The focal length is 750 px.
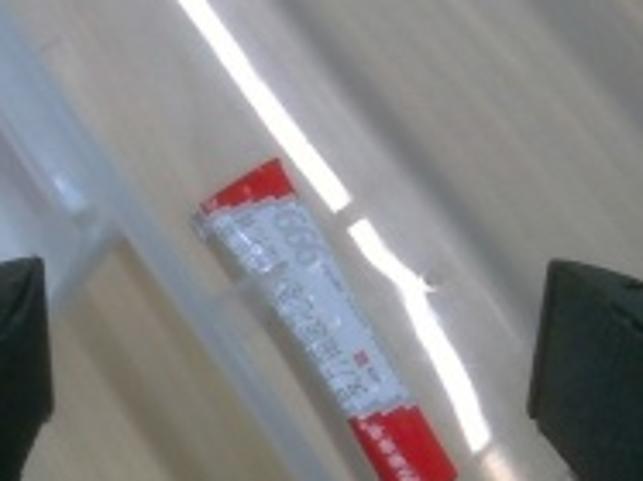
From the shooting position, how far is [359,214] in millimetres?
249

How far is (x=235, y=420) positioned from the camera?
23.0 cm

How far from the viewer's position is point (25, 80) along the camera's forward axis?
0.469 feet

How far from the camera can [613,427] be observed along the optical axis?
0.090 m

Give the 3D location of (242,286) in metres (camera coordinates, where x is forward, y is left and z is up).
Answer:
(0.238, 0.026, -0.015)

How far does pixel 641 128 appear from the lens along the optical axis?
0.877 ft

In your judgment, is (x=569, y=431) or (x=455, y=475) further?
(x=455, y=475)

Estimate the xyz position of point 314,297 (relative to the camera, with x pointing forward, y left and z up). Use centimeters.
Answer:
(22.3, 0.3, -1.7)

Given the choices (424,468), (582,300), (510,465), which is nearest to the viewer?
(582,300)

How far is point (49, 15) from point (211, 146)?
75mm

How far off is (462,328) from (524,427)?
0.036 meters

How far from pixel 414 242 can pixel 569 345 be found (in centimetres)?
15.0

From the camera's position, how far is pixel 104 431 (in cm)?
22.4

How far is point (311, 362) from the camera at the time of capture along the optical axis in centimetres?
22.2

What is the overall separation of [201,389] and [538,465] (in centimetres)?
10.6

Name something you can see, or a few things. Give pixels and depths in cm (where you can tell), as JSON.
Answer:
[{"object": "clear bin", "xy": [12, 187]}, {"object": "tube", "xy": [331, 334], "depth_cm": 22.0}]

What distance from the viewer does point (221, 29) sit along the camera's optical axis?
25.8 cm

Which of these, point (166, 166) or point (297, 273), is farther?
point (166, 166)
